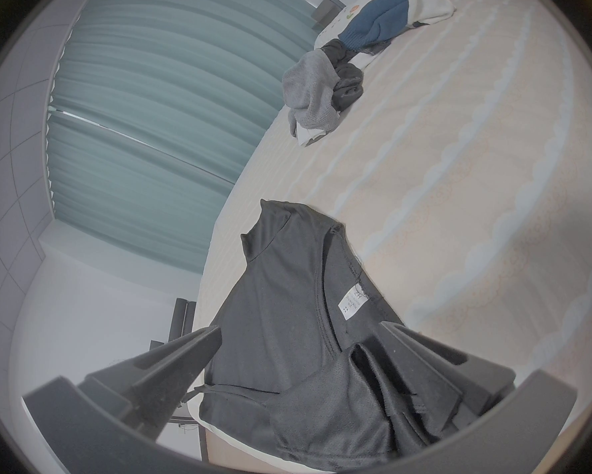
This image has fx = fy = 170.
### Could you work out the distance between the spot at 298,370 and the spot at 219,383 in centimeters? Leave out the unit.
30.6

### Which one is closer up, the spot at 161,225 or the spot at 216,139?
spot at 216,139

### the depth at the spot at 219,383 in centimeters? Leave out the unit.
30.9

